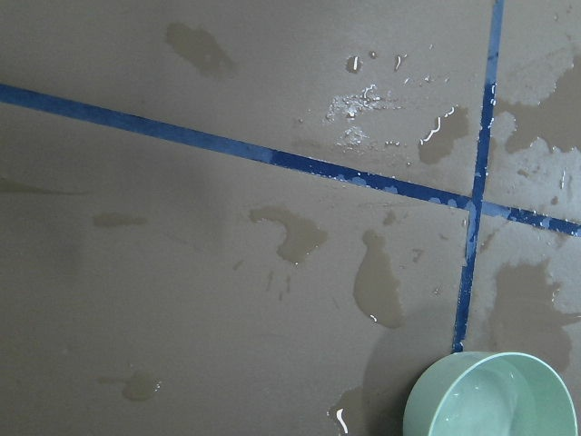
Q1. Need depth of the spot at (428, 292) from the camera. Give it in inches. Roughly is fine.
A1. 12

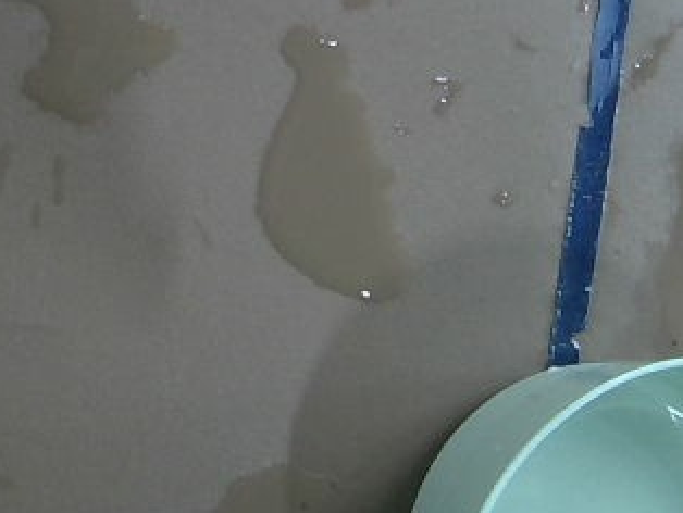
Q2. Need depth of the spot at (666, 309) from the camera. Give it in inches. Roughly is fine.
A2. 11

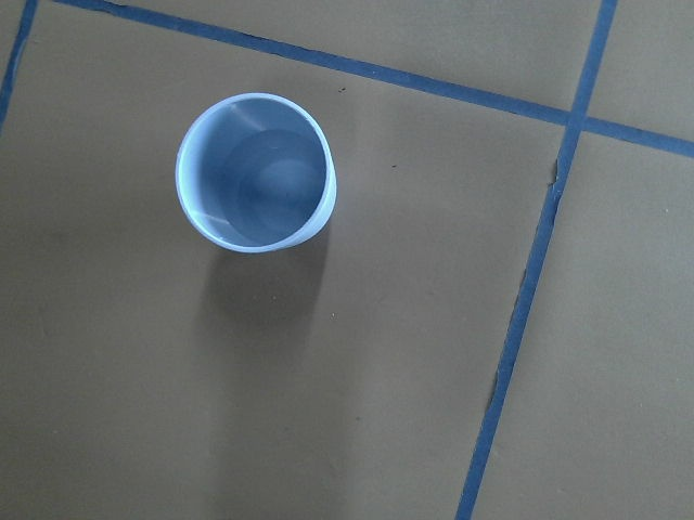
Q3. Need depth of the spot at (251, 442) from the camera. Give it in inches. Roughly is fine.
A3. 14

